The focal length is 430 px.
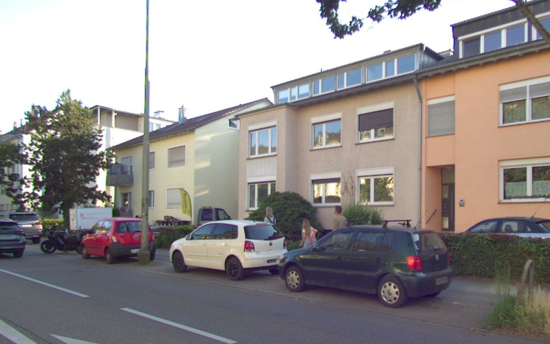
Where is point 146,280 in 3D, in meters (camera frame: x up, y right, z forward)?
(-2.63, -3.16, 10.92)

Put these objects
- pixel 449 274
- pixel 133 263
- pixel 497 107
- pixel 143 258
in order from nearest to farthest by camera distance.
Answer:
pixel 449 274, pixel 143 258, pixel 133 263, pixel 497 107

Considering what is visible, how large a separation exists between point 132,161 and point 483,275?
3495cm

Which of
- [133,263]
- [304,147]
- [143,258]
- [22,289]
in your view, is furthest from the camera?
[304,147]

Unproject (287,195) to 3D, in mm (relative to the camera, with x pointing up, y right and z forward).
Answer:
(-1153, 669, 22405)

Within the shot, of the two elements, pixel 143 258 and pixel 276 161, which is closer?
pixel 143 258

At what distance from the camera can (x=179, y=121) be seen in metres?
41.5

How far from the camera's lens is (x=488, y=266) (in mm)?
9864

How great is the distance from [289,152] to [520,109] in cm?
1205

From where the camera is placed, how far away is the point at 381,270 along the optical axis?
7.51m

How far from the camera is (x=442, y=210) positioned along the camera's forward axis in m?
20.0

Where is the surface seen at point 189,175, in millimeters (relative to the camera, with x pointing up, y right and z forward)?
(-329, -6313, 33247)

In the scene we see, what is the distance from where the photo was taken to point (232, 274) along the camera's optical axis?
10805 millimetres

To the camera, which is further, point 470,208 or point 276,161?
point 276,161

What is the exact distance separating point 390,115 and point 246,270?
13.2 metres

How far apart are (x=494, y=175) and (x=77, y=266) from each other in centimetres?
1561

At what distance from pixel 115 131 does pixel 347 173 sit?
32.5 meters

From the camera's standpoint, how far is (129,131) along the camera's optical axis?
50047 mm

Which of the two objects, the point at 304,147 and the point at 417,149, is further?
the point at 304,147

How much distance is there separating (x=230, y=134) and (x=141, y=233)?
20.7 meters

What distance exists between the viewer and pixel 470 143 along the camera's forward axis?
17647mm

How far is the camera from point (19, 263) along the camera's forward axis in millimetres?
15526

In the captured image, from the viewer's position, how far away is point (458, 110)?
18138 millimetres
